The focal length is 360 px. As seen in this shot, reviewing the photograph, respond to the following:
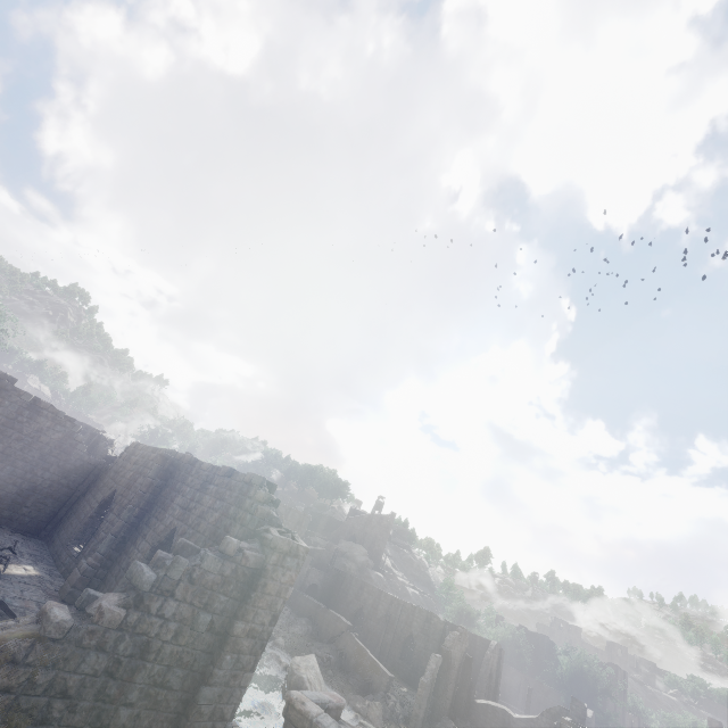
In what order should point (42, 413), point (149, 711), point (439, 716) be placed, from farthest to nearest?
point (439, 716)
point (42, 413)
point (149, 711)

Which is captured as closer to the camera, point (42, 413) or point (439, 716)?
point (42, 413)

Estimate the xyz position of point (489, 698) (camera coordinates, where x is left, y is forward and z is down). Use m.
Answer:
(-14.59, 42.25, 38.88)

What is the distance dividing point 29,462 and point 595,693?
76.3 metres

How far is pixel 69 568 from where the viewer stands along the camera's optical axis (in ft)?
57.7

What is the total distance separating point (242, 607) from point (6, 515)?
20313 millimetres

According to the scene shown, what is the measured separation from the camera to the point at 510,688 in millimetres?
57719

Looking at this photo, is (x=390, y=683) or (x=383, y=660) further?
(x=383, y=660)

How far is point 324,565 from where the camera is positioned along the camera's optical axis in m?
52.4

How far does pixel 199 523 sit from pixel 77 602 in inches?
227

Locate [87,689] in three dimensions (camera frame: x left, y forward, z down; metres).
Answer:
(5.75, 7.56, 6.77)

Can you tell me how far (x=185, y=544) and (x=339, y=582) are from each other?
49.0m

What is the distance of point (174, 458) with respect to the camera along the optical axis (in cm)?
1762

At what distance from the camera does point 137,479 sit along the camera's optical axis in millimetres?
19328

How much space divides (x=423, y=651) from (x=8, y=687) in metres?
46.0

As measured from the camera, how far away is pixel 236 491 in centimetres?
1362

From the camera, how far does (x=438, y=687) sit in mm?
33562

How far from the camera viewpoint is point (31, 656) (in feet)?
22.9

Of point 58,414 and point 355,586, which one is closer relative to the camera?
point 58,414

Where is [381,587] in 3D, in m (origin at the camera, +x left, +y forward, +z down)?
(-3.59, 74.06, 45.48)

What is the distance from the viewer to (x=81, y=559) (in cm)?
1750

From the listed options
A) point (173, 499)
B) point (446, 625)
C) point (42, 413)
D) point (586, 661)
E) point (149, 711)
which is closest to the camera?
point (149, 711)

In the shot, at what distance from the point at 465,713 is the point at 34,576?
41064 mm
